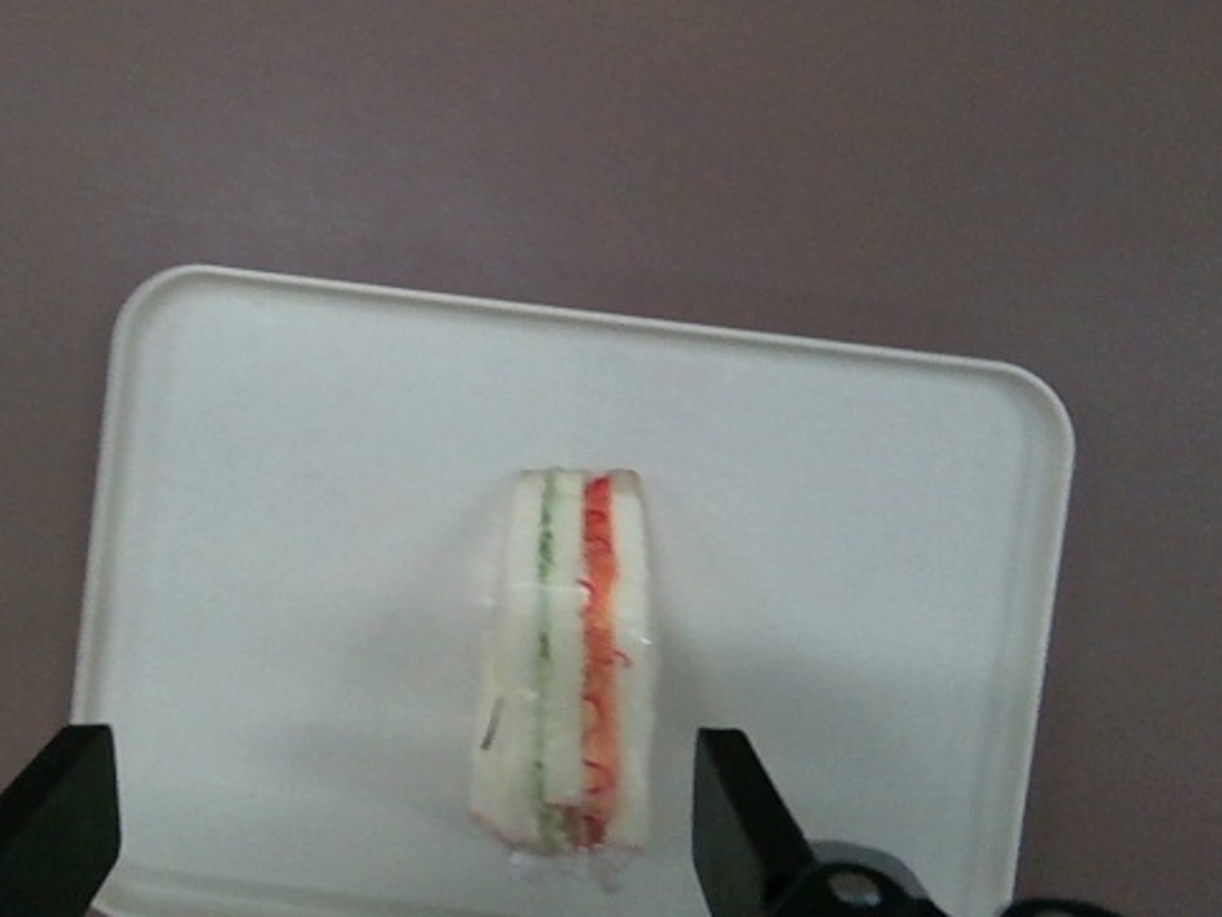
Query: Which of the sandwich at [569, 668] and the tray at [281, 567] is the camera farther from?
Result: tray
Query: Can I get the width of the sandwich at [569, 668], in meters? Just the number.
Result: 0.061
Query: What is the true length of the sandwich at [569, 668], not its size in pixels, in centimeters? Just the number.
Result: 14.3
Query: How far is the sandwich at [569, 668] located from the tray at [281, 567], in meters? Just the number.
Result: 0.131
